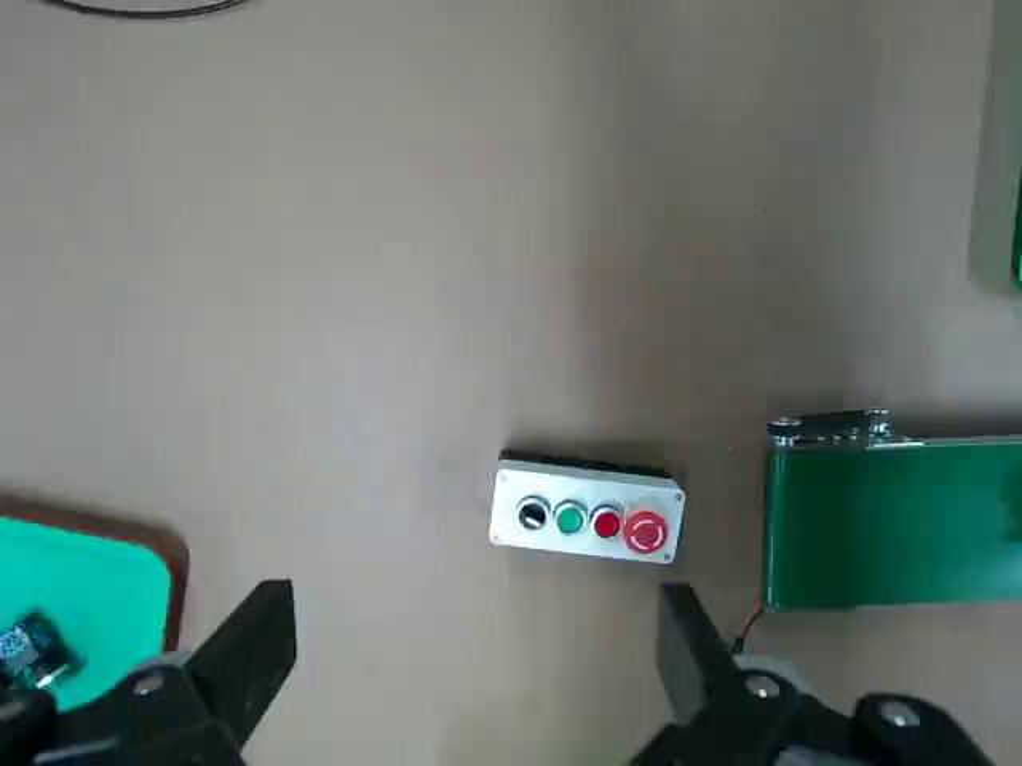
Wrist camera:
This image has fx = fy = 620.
How wide does the hand have to open to take the red mushroom stop button seen at (647, 530)?
Answer:
3.8 cm
Estimate the real-world distance between the red mushroom stop button seen at (647, 530) and the green button seen at (569, 517).
Answer:
6.9 cm
How far away does the red mushroom stop button seen at (647, 530) sit from the point where this was shot?
Answer:
53.9 cm
